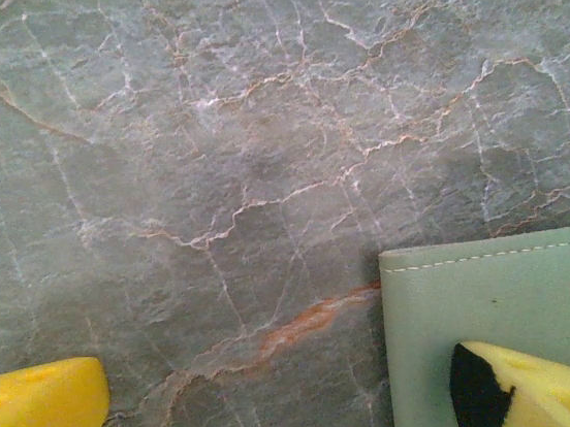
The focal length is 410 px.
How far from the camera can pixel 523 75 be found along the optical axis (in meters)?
0.104

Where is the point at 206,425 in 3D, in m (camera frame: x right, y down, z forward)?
(-0.019, 0.051, 0.096)

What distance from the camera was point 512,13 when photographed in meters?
0.103

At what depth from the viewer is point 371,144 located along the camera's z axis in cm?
9.9

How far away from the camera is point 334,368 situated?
10.0 cm

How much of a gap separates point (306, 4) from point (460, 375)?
9.1 centimetres

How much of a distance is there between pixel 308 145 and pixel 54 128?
0.190ft

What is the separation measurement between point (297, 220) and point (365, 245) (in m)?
0.018

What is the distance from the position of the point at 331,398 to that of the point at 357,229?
0.042 meters

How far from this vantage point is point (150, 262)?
9.3 cm

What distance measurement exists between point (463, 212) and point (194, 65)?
0.245 ft

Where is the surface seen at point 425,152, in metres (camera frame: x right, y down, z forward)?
(0.035, -0.015, 0.101)

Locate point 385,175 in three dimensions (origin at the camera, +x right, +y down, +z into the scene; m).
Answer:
(0.024, -0.009, 0.100)

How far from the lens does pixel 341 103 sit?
0.321ft

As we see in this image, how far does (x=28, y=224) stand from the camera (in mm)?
88

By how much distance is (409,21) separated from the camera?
0.326 feet

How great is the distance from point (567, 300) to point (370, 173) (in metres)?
0.054

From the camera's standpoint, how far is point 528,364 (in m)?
0.079
